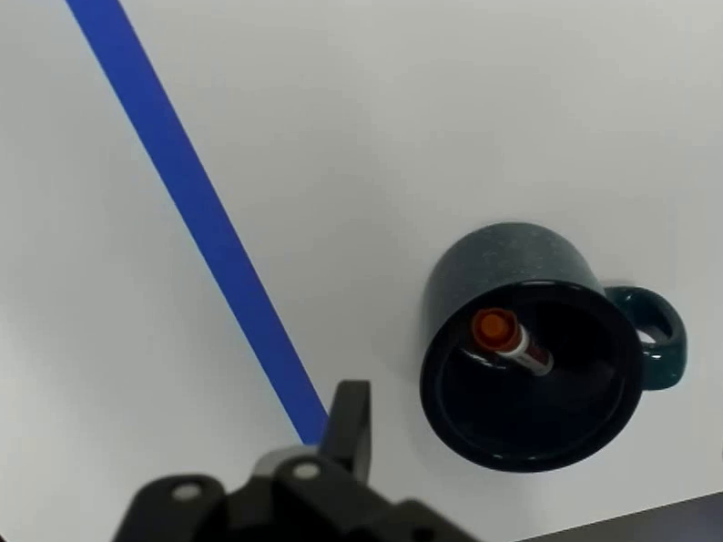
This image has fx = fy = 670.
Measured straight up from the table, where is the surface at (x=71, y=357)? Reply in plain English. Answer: Its height is 0 millimeters.
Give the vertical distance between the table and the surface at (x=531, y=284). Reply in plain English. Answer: It's 88 millimeters up.
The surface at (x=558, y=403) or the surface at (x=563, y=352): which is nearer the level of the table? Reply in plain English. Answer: It's the surface at (x=563, y=352).
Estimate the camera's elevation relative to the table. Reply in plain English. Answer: It's 342 millimeters up.
